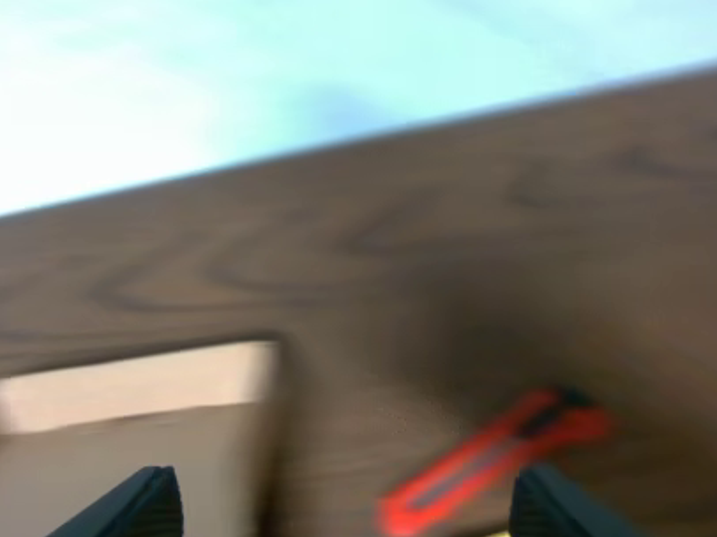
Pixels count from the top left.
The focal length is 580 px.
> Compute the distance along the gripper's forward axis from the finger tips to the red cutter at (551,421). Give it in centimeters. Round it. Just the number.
22
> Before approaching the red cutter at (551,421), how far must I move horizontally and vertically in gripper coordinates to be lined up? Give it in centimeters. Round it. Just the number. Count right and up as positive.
+13, -15
